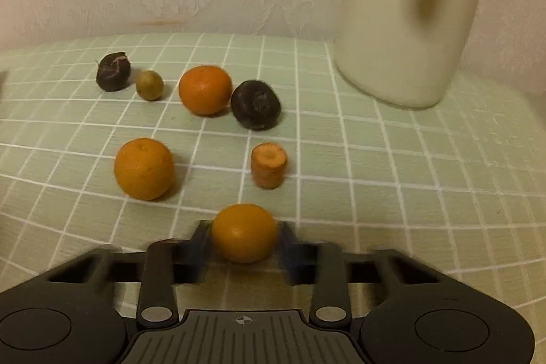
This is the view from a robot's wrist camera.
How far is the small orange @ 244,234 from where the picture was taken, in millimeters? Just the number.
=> 124
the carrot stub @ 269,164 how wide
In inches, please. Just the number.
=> 0.9
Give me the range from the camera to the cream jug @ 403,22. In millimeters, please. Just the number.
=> 194
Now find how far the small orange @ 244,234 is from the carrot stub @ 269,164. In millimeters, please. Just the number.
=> 65
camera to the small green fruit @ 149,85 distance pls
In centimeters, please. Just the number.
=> 24.3
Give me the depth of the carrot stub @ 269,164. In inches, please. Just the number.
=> 7.1
